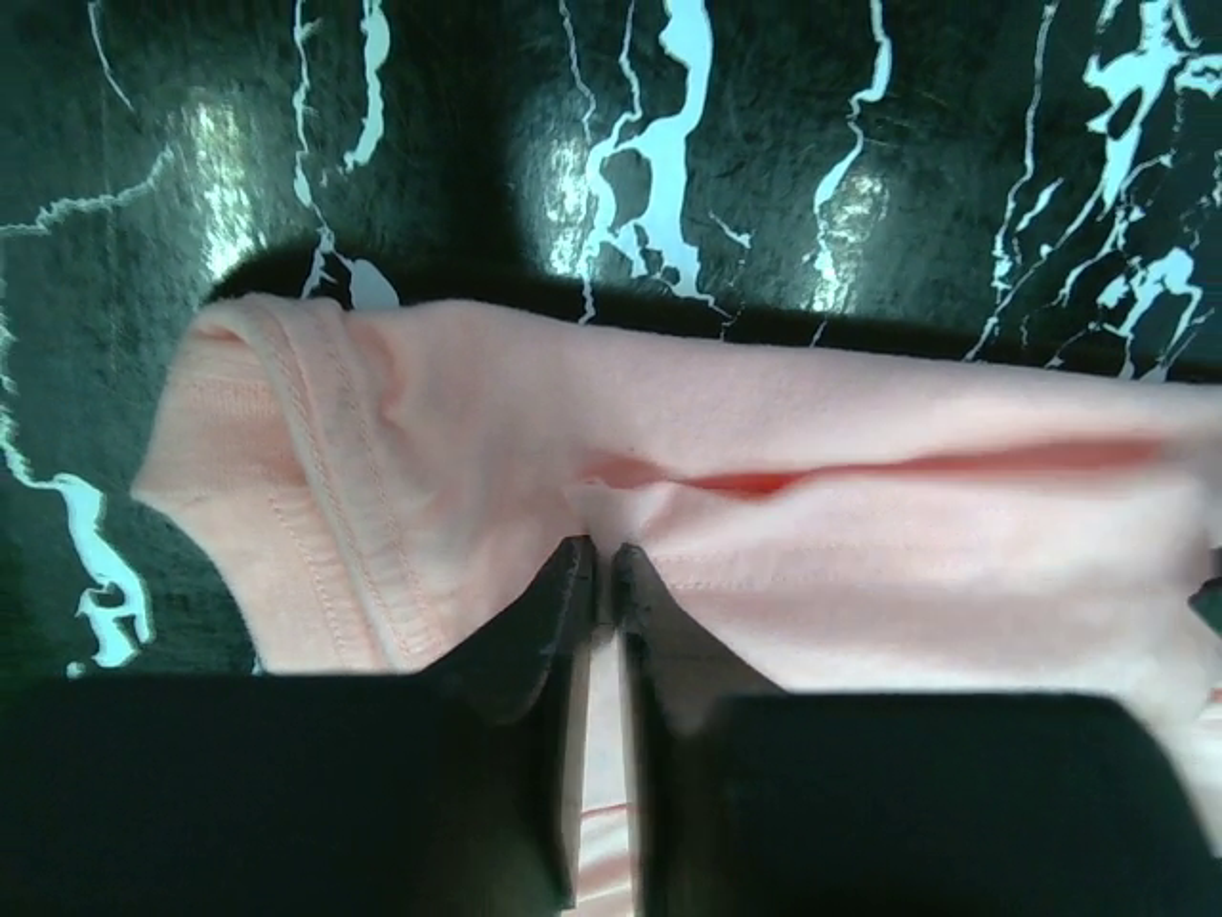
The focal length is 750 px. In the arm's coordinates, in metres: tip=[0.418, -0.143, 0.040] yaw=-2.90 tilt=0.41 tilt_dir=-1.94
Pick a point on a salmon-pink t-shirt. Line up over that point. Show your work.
Salmon-pink t-shirt: pixel (860, 554)
Spot straight below the gripper: (600, 551)
Offset right in the picture ~ 0.064 m
Offset up in the picture ~ -0.014 m
Picture right, in the arm's axes = (cos(yaw), sin(yaw)) = (cos(-2.90), sin(-2.90)) = (-0.971, -0.239)
Picture up, in the arm's axes = (-sin(yaw), cos(yaw)) = (0.239, -0.971)
Move = offset right * picture right + offset up * picture up = 0.064 * (-0.971, -0.239) + (-0.014) * (0.239, -0.971) = (-0.065, -0.002) m
New position = tip + move = (0.418, -0.143) + (-0.065, -0.002) = (0.353, -0.145) m
Distance to move = sqrt((-0.065)**2 + (-0.002)**2) = 0.065 m
Lined up before the move (within 0.02 m)? 0.065 >= 0.02, so no
